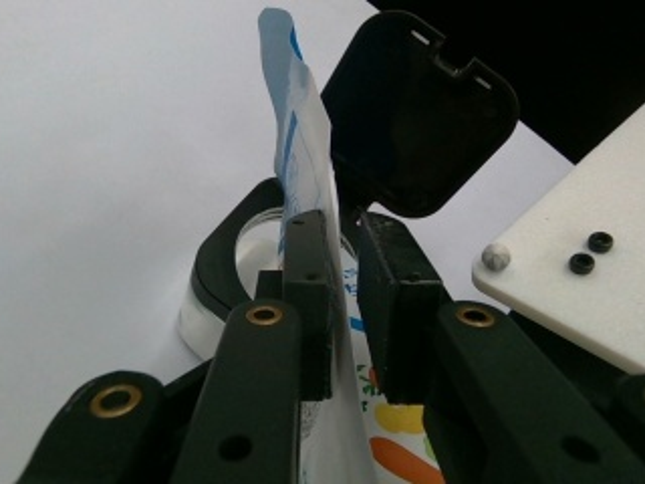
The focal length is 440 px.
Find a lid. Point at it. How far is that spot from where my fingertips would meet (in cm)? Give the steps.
Where the fingertips would meet: pixel (337, 249), depth ~ 11.2 cm
Lid: pixel (416, 111), depth ~ 17.9 cm
Forward = object depth - fingertip depth = 17.9 - 11.2 = 6.7 cm
Right of the fingertips ~ 3.8 cm
Down from the fingertips ~ -5.5 cm
Distance = sqrt(forward**2 + right**2 + down**2) = sqrt(6.7**2 + 3.8**2 + (-5.5)**2) = 9.5 cm
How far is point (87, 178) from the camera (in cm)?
26.3
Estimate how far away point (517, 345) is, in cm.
6.6
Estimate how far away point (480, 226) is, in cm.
36.0
